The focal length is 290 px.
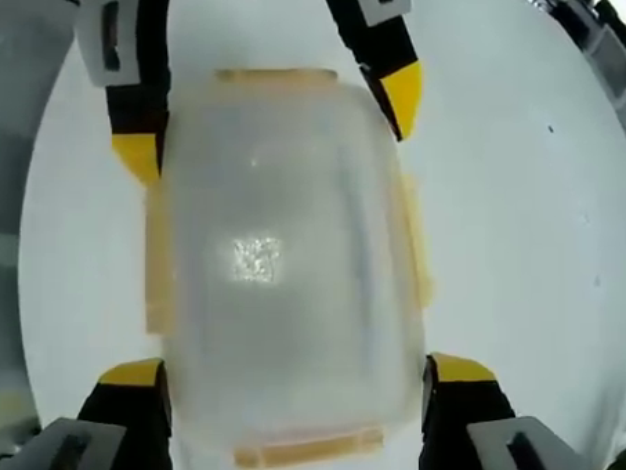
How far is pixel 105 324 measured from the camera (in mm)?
149

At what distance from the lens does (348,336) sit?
0.492 feet

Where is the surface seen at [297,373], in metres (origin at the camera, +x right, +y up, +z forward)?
(-0.007, -0.072, 0.140)

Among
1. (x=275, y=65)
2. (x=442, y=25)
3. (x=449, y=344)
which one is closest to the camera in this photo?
(x=449, y=344)

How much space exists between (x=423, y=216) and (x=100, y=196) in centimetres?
23.5

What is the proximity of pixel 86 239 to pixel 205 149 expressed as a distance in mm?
108

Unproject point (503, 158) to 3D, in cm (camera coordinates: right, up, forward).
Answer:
(19.1, 7.3, 24.0)

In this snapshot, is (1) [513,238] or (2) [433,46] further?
(2) [433,46]

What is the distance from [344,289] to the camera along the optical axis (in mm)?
155

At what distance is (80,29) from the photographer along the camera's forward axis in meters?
0.06

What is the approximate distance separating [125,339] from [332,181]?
0.16 metres

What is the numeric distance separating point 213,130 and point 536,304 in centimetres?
30.5

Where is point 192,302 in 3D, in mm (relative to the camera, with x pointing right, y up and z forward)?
(-62, -36, 140)

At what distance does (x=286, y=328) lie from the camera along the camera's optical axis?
0.475ft

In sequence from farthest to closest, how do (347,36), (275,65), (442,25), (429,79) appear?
(442,25) > (429,79) > (275,65) > (347,36)

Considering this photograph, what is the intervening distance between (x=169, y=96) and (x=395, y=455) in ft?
1.05

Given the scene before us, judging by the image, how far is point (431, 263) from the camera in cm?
19.8

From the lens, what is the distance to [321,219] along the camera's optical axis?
0.16m

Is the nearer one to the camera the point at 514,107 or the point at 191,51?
the point at 191,51

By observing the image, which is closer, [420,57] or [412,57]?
[412,57]

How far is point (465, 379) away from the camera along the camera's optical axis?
83mm

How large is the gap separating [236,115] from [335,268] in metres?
0.11

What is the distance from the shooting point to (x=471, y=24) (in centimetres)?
30.4
